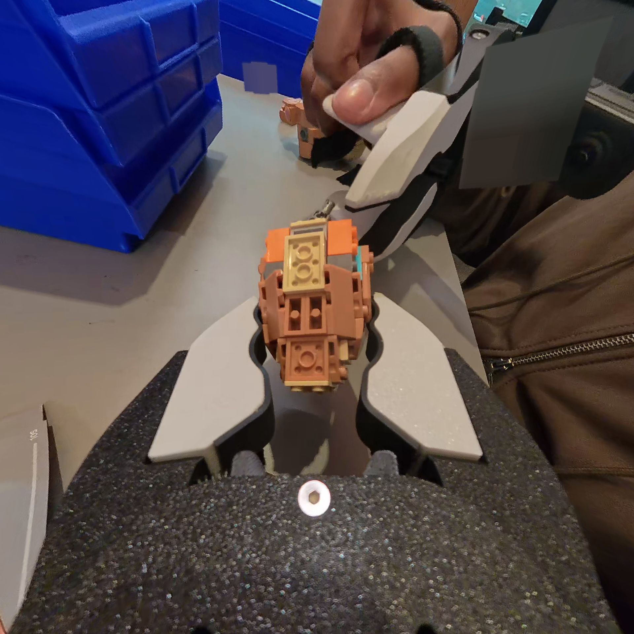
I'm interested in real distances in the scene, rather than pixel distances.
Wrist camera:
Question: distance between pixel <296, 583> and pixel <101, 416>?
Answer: About 15.7 cm.

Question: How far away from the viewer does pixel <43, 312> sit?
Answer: About 16.9 cm.

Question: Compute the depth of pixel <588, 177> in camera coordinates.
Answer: About 15.2 cm.

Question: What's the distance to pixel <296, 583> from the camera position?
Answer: About 4.0 cm.

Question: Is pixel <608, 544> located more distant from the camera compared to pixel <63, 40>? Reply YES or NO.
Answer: YES.

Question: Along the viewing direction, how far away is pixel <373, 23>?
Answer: About 13.5 cm.

